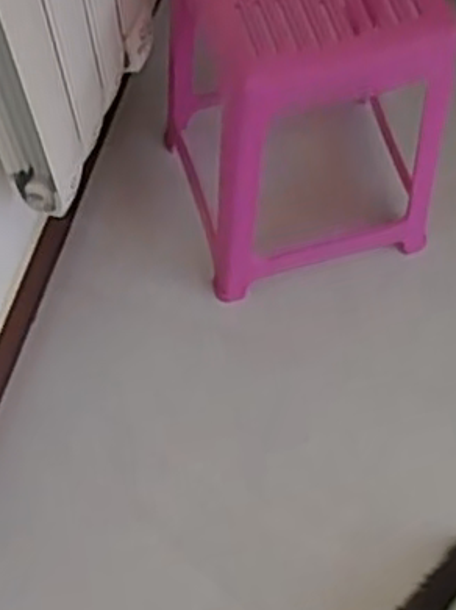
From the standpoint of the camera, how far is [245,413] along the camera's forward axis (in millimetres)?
1448

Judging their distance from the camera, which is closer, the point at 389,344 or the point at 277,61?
the point at 277,61

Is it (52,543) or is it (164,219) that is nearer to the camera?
(52,543)

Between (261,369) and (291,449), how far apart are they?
0.139m

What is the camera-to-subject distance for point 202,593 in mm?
1280

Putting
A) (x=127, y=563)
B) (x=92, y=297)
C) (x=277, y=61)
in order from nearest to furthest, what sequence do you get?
(x=277, y=61) → (x=127, y=563) → (x=92, y=297)

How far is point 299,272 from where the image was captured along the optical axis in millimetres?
1542

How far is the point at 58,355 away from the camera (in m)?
1.514

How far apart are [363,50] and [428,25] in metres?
0.090

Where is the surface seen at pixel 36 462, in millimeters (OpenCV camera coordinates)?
(-284, 234, 1368)

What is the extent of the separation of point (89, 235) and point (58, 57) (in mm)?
544

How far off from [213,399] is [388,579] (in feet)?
1.269

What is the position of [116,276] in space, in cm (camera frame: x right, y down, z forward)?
(-18.9, -4.6, 161.3)

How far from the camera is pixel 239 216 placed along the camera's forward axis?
1.357 meters

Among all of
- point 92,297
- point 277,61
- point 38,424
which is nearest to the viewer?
point 277,61

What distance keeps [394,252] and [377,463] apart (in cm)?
36.7

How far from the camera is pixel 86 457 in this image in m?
1.384

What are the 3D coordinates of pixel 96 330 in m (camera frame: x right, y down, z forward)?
(-0.217, 0.045, 1.548)

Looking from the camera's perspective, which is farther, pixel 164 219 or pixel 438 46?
pixel 164 219

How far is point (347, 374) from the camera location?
1.512 m

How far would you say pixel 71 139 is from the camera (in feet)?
4.092

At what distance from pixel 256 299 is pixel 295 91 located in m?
0.439

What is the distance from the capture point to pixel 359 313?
60.63 inches
